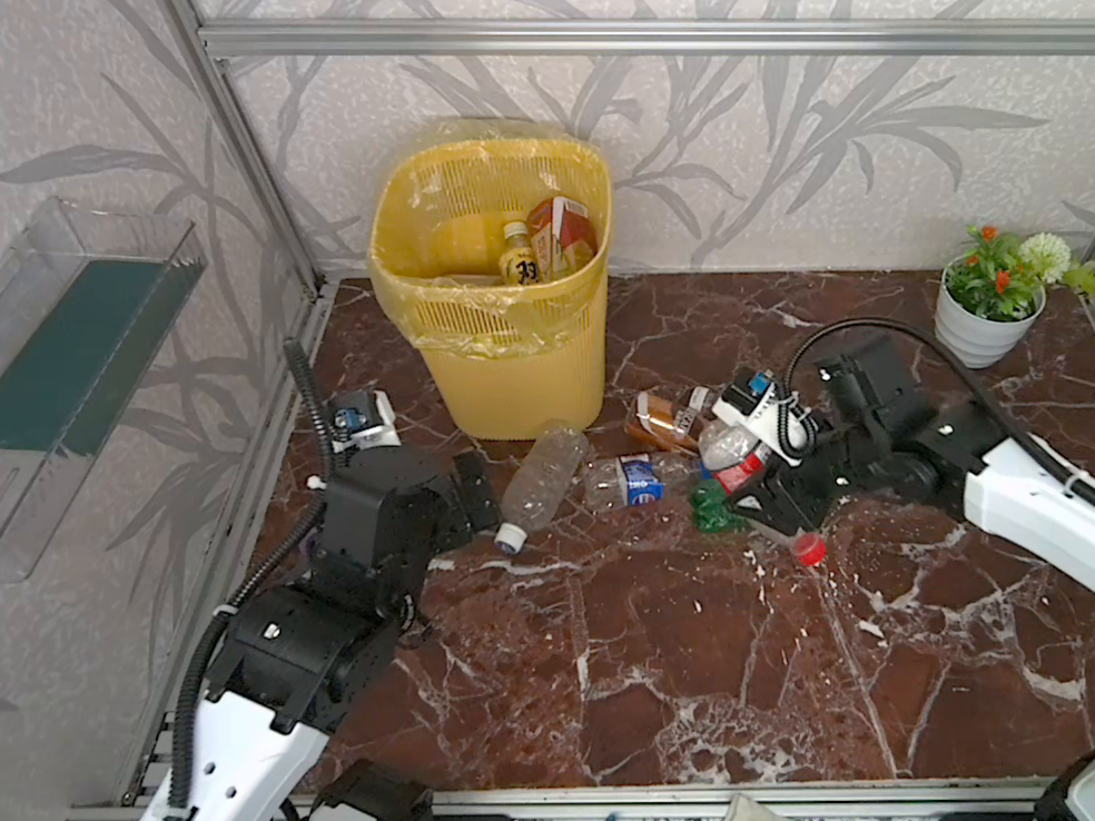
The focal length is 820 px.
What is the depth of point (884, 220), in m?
1.21
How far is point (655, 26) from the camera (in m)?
0.96
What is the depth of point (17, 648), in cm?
72.6
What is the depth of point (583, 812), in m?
0.79
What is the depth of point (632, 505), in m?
0.97
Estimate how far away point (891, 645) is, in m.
0.89
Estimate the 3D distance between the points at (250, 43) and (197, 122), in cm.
12.6
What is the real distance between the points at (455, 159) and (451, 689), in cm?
58.9
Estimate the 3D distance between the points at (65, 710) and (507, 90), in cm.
80.8
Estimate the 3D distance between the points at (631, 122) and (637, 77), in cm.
6.7
